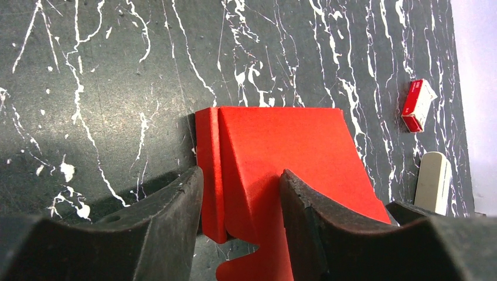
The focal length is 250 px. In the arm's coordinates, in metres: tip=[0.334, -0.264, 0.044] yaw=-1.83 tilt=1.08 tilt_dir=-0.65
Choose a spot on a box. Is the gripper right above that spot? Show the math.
Box: at (421, 95)
Going straight down, the gripper lands at: (239, 173)
Error right in the image ≈ 0.316 m
Error up in the image ≈ 0.100 m
Image right, in the arm's axes = (cos(yaw), sin(yaw)) = (cos(-1.83), sin(-1.83)) = (-0.256, -0.967)
Image up, in the arm's axes = (-sin(yaw), cos(yaw)) = (0.967, -0.256)
Move = error right · image right + error up · image up = 0.316 · (-0.256, -0.967) + 0.100 · (0.967, -0.256) = (0.016, -0.331) m
Target = tip + move = (0.334, -0.264) + (0.016, -0.331) = (0.350, -0.595) m
Distance to move = √(0.016² + (-0.331)²) = 0.331 m
Lined up (within 0.02 m)? 0.331 ≥ 0.02, so no
